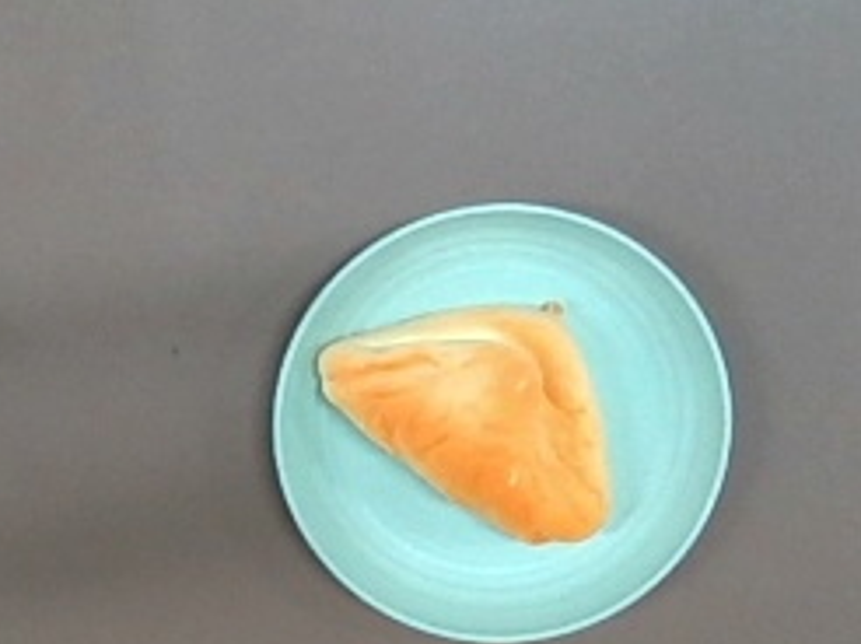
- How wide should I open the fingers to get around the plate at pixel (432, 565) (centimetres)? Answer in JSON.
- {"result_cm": 20}
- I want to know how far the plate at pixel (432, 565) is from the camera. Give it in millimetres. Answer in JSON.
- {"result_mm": 620}
